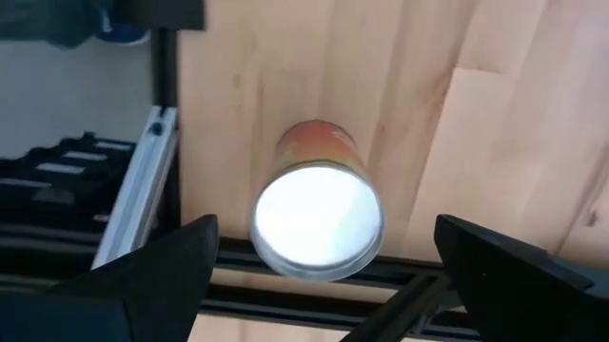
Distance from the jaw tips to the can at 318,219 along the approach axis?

0.035 metres.

